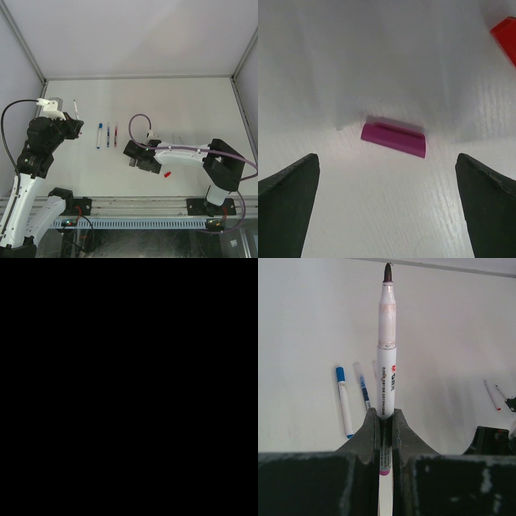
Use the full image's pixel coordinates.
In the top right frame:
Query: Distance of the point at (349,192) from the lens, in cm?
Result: Looks like 19.3 cm.
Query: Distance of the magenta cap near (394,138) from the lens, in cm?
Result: Looks like 15.8 cm.
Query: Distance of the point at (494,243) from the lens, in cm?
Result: Looks like 9.5 cm.
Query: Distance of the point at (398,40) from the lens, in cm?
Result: Looks like 13.9 cm.
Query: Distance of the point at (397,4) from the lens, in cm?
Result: Looks like 13.0 cm.
